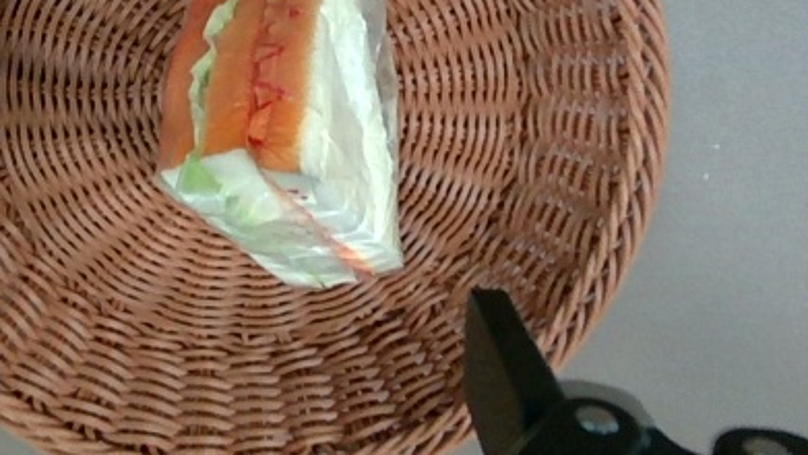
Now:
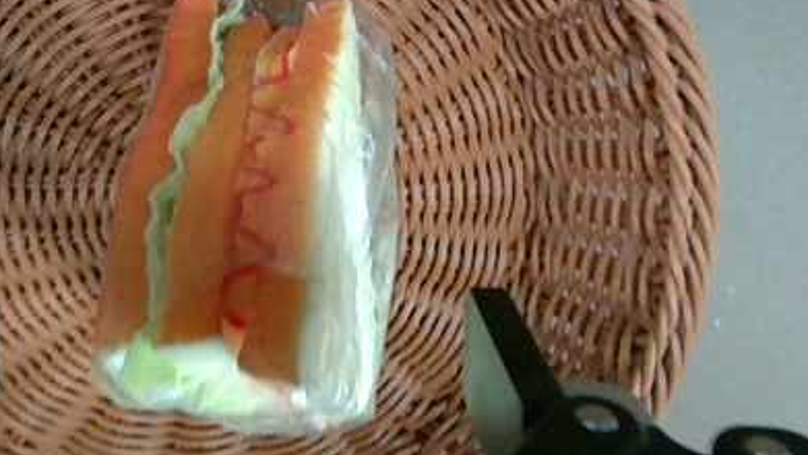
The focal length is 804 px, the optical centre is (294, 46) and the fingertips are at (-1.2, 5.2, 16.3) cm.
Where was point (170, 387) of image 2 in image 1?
[216, 192]
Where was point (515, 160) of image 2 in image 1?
[504, 45]
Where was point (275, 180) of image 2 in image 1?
[284, 48]
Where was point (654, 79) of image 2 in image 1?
out of view
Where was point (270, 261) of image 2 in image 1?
[280, 99]
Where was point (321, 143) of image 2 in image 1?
[317, 19]
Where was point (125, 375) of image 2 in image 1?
[181, 185]
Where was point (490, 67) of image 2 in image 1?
out of view
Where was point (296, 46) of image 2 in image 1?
out of view
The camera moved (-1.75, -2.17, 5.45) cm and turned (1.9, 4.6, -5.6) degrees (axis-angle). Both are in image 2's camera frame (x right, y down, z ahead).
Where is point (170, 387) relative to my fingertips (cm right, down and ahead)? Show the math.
Same point in image 1: (216, 192)
Lens distortion: small
With the camera's turn undone = (216, 192) rotated by (-1.9, -4.6, 5.6) degrees = (134, 210)
Disparity in y = 210 − 387 = -177 px
Pixels from centre = 210 − 46 = 164 px
Depth = (focal length × move down − pixels from centre × move ahead) ÷ disparity = (804 × (-2.17) − 164 × 5.45) ÷ (-177) = (-1744.68 − 893.8) ÷ (-177) = -2638.48 ÷ (-177) = 14.9 cm
Right of the camera = (x − centre x) × depth ÷ focal length = (170 − 294) × 14.9 ÷ 804 = -2.3 cm
Down from the camera = (y − centre y) × depth ÷ focal length = (387 − 46) × 14.9 ÷ 804 = 6.3 cm
From the fingertips = (right, down, depth) − fingertips = (-2.3, 6.3, 14.9) − (-1.2, 5.2, 16.3) = (-1.1, 1.1, -1.4) cm
Between the fingers? yes
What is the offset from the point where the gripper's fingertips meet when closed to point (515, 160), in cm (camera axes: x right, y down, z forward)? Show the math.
Same point in image 1: (504, 45)
Lens distortion: small
With the camera's turn undone = (504, 45) rotated by (-1.9, -4.6, 5.6) degrees = (434, 88)
Disparity in x = 434 − 515 = -81 px
Pixels from centre = 434 − 294 = 140 px
Depth = (focal length × move right − pixels from centre × move ahead) ÷ disparity = (804 × (-1.75) − 140 × 5.45) ÷ (-81) = (-1407 − 763) ÷ (-81) = -2170 ÷ (-81) = 26.8 cm
Right of the camera = (x − centre x) × depth ÷ focal length = (515 − 294) × 26.8 ÷ 804 = 7.4 cm
Down from the camera = (y − centre y) × depth ÷ focal length = (160 − 46) × 26.8 ÷ 804 = 3.8 cm
From the fingertips = (right, down, depth) − fingertips = (7.4, 3.8, 26.8) − (-1.2, 5.2, 16.3) = (8.6, -1.4, 10.5) cm
Between the fingers? no
